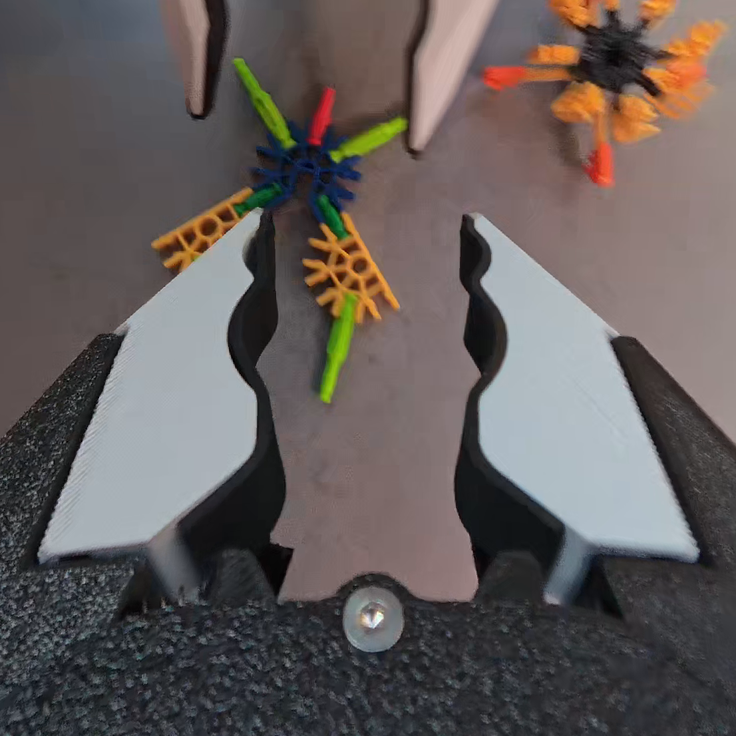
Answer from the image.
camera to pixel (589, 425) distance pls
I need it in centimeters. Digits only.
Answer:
8.0
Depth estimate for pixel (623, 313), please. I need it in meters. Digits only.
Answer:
0.193
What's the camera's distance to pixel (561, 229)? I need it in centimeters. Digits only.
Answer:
18.9
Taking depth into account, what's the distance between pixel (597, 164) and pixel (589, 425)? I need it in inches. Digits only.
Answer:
5.3
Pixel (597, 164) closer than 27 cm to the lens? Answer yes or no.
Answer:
Yes
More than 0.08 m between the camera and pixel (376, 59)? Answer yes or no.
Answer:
Yes
